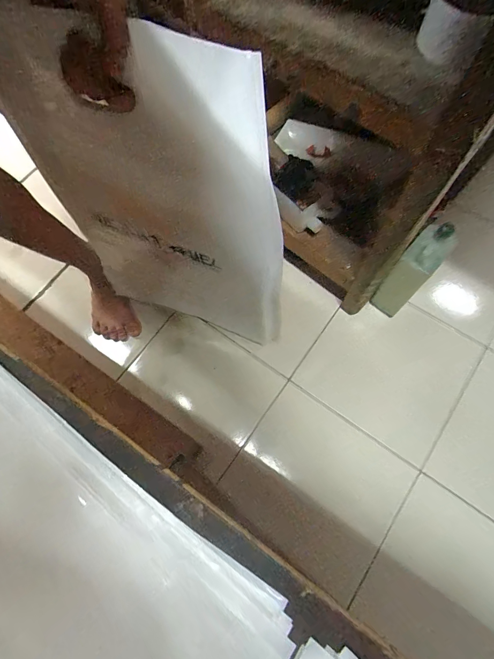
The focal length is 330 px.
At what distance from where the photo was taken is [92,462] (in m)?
0.21

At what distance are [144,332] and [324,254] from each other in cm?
42.7

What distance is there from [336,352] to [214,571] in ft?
2.46

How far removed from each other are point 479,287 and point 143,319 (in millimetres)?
891

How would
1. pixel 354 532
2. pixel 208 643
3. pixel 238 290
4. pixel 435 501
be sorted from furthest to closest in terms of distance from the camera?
pixel 435 501, pixel 354 532, pixel 238 290, pixel 208 643

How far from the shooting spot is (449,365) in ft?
2.08

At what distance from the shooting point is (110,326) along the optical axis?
0.74m

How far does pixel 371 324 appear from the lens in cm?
77.0

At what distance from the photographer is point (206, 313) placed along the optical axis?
26.95 inches

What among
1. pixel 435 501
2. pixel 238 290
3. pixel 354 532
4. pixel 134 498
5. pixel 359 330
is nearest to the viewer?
pixel 134 498

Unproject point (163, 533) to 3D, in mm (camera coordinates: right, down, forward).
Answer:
(-49, 120, 196)

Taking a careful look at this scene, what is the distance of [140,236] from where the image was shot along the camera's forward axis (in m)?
0.50

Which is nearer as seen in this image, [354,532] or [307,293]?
[354,532]

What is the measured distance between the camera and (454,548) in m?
0.66

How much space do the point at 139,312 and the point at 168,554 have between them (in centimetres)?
62.4

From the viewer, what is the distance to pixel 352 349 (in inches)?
33.13

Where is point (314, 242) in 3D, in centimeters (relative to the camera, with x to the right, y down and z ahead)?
(12.8, -16.4, 63.3)

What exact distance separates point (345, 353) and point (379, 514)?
15.23 inches

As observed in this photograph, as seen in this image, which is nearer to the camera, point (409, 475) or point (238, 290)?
point (238, 290)

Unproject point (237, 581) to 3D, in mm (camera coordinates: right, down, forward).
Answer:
(-5, 142, 187)

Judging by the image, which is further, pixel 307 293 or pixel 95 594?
pixel 307 293

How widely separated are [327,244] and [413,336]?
272mm

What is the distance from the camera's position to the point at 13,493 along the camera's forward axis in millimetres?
203
